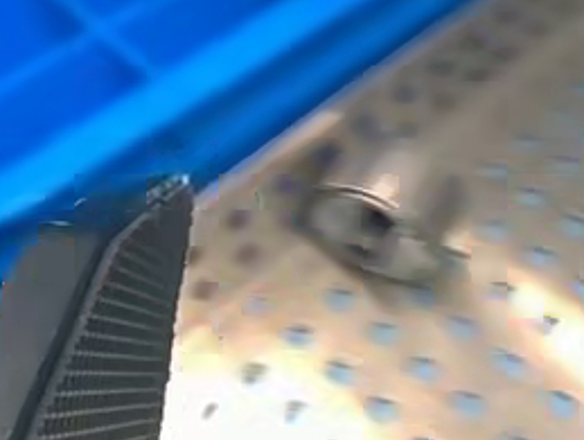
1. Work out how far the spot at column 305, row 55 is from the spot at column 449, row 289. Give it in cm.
Around 7.3 centimetres, point to point.
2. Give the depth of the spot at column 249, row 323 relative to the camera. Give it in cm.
Somewhere near 24.1 centimetres.
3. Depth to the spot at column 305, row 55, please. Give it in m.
I'd estimate 0.231 metres.
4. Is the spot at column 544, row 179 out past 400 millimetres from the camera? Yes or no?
no
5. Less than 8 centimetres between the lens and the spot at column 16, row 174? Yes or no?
no
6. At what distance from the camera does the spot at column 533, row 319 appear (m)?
Depth: 0.231 metres.
